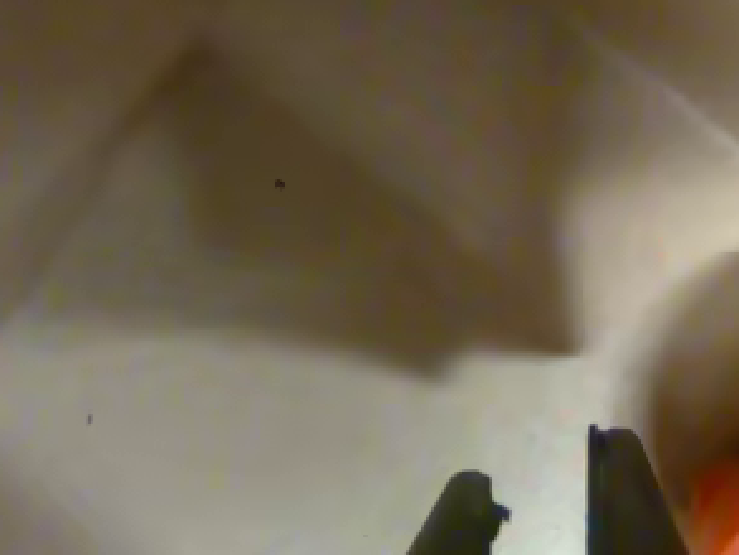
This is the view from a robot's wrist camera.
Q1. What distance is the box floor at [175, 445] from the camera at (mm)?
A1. roughly 126 mm

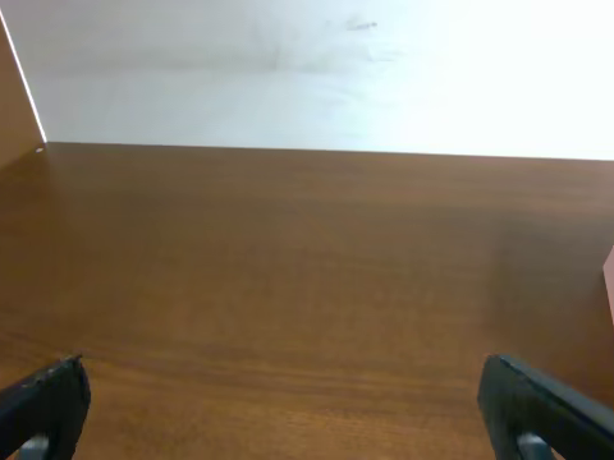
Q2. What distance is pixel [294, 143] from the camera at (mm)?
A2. roughly 629 mm

